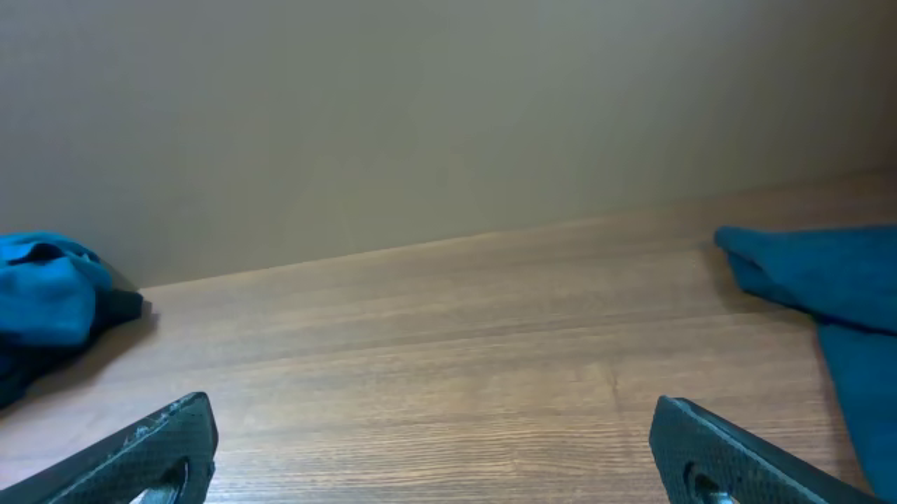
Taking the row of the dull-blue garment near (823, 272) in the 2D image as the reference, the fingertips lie below it.
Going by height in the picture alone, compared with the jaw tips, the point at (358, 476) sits lower.
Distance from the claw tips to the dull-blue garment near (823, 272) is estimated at 38 centimeters.
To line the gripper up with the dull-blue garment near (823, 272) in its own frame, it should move 28 centimeters to the right and 8 centimeters down.
